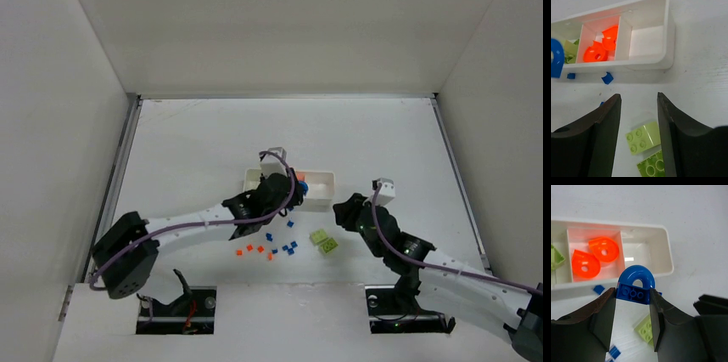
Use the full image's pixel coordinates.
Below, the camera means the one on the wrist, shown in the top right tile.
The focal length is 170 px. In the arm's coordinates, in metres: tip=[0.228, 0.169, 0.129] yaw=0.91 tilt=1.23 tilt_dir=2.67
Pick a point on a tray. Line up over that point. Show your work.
Tray: pixel (668, 35)
Spot straight below the gripper: (678, 108)
Error right in the picture ≈ 0.011 m (measured parallel to the ground, though from here the point appears left of the landing spot)
Error up in the picture ≈ 0.087 m
Picture right, in the arm's axes = (cos(yaw), sin(yaw)) = (cos(0.91), sin(0.91)) = (0.614, 0.790)
Picture up, in the arm's axes = (-sin(yaw), cos(yaw)) = (-0.790, 0.614)
Move = error right × picture right + error up × picture up = 0.011 × (0.614, 0.790) + 0.087 × (-0.790, 0.614) = (-0.062, 0.062) m
Target = tip + move = (0.228, 0.169) + (-0.062, 0.062) = (0.166, 0.231) m
Distance to move = √((-0.062)² + 0.062²) = 0.088 m
Lined up before moving (within 0.02 m)? 0.088 ≥ 0.02, so no
